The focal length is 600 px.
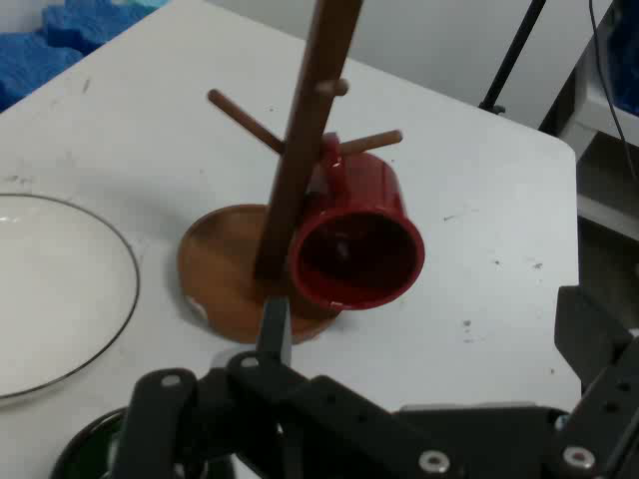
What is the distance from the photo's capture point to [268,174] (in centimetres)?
61.9

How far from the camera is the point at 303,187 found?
1.399ft

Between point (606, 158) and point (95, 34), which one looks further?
point (606, 158)

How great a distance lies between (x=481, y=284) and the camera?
58.3 centimetres

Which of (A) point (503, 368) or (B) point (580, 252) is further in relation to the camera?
(B) point (580, 252)

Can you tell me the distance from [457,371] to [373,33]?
0.841m

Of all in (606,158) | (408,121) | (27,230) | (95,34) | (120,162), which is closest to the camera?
(27,230)

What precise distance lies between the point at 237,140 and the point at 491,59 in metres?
0.700

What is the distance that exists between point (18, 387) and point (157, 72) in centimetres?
41.5

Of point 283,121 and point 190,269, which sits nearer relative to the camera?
point 190,269

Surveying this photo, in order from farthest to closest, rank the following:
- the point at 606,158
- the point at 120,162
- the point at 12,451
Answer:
the point at 606,158 → the point at 120,162 → the point at 12,451

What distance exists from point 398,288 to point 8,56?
93.5 cm

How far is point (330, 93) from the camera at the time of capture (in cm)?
37.4

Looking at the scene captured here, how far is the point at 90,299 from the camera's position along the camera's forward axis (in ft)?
1.474

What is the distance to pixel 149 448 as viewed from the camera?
0.107 meters

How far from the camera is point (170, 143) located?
0.612 meters

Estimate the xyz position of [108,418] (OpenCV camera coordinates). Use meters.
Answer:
(-0.126, 0.108, 0.364)

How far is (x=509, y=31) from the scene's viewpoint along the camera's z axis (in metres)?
1.115

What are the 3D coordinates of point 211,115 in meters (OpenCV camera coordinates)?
(-0.119, -0.136, 0.664)

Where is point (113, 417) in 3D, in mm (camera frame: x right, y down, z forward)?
(-123, 107, 364)

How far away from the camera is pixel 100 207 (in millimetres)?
528

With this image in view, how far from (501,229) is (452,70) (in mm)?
624

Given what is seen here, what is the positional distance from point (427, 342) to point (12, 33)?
1031mm
